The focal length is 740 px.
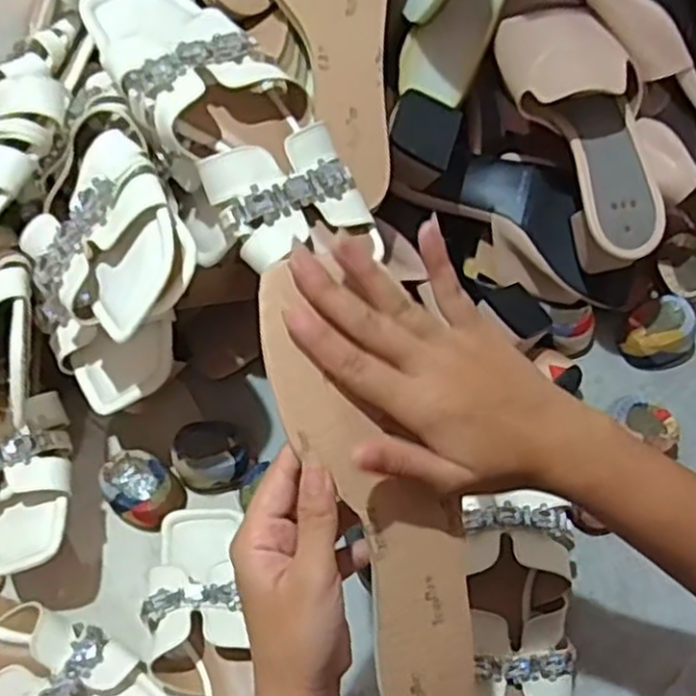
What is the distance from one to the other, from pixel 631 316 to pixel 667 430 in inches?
4.13

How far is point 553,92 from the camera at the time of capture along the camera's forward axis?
52.9 cm

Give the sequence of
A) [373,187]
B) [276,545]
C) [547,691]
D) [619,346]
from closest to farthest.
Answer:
[276,545], [547,691], [373,187], [619,346]

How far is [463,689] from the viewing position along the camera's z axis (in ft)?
1.155

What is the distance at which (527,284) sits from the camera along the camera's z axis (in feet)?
2.020

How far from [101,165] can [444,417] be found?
12.12 inches

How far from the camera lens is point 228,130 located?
1.698 ft

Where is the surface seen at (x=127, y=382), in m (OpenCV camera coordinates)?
(-0.154, 0.031, 0.555)

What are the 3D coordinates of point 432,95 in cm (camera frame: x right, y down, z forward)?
(6.7, -17.8, 57.4)

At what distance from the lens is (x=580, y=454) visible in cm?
32.8

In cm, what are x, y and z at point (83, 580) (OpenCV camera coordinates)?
(-20.5, 18.6, 58.4)

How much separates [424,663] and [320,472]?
0.373ft

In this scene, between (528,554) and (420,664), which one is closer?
(420,664)

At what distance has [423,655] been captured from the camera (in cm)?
34.7

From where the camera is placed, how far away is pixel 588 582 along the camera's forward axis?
0.528m

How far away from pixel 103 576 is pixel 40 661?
9.3cm

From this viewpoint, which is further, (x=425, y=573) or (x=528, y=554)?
(x=528, y=554)

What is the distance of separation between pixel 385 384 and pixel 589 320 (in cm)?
33.3

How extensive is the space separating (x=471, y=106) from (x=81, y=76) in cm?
28.6

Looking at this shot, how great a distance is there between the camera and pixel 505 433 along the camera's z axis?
325mm

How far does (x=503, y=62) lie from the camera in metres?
0.564

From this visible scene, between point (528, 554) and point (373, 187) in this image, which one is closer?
point (528, 554)

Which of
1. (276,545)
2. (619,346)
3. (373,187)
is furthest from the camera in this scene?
(619,346)
